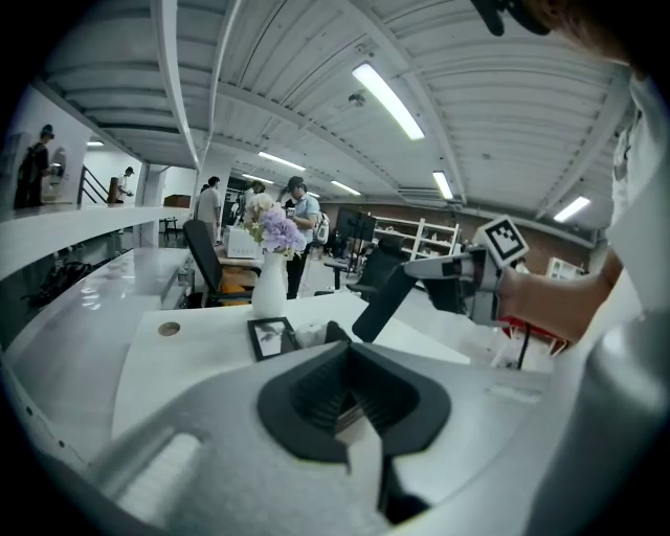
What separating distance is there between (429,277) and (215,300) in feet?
2.879

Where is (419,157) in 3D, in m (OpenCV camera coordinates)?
(1.519, -2.132, 2.589)

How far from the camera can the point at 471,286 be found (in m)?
0.192

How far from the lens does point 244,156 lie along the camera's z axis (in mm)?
3803

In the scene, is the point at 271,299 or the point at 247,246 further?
the point at 247,246

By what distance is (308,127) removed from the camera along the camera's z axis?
2.178 m

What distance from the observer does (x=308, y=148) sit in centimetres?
319.0

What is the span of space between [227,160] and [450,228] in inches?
262.94

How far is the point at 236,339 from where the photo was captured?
1.036 ft

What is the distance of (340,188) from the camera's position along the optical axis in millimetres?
5150

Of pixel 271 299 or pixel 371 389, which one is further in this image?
pixel 271 299

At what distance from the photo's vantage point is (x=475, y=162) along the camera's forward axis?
6.596 feet

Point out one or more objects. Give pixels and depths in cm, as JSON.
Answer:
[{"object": "remote", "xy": [382, 305], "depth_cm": 25.7}]

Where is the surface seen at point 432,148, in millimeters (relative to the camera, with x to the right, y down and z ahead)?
(1575, -2043, 2153)

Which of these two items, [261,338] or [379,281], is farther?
[379,281]

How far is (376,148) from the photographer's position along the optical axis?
272.5cm

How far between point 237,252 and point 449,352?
1566mm

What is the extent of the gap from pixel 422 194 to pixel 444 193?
1.121 meters
